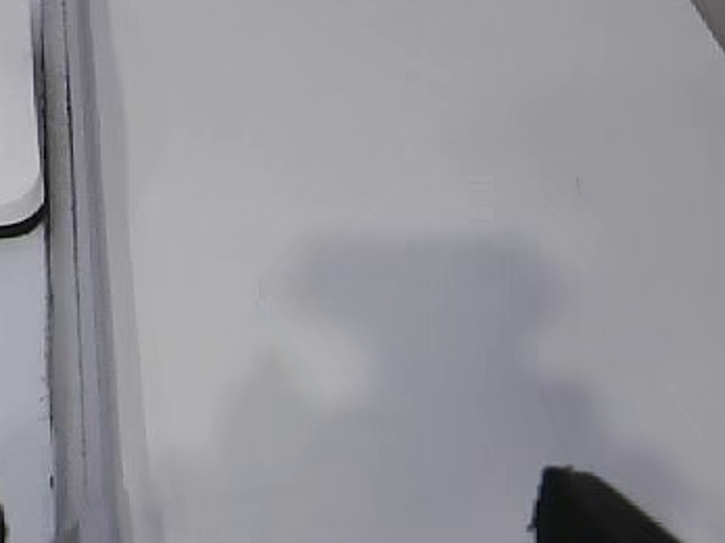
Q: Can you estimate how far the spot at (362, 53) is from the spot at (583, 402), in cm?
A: ~20cm
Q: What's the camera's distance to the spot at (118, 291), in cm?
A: ~38cm
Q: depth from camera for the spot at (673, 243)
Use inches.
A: ~16in
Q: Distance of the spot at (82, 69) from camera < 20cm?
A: no
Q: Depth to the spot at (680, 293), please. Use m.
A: ~0.40m
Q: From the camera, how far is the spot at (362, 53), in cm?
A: ~48cm
